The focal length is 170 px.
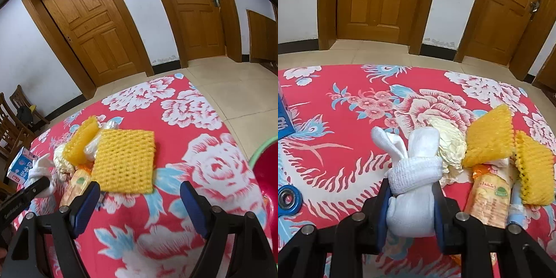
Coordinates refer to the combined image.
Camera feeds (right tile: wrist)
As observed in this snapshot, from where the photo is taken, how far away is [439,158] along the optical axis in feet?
0.356

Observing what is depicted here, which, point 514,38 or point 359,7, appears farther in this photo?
point 514,38

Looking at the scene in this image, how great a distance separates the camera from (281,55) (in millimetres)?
1203

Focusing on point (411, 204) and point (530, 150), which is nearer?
point (411, 204)

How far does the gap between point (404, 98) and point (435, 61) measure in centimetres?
144.9

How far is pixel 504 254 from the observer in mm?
57

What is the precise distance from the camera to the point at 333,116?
190 millimetres

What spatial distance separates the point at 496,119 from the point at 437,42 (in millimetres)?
1547

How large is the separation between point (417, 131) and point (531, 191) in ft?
0.429

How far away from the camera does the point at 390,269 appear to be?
0.356 ft

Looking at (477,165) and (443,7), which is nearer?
(477,165)

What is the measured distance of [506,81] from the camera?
1631mm

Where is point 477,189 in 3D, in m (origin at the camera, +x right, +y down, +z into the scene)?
(0.056, 0.046, 0.147)

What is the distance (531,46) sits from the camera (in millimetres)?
1481

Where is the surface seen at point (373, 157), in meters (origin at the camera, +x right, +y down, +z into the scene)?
(-0.043, 0.019, 0.169)

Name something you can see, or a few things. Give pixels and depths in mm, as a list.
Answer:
- red floral tablecloth (348, 111): 199 mm
- orange snack packet (491, 201): 139 mm
- crumpled cream wrapper (451, 148): 146 mm
- white rolled sock (412, 176): 96 mm

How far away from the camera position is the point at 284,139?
156 millimetres

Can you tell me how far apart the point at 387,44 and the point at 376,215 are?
181.2 centimetres
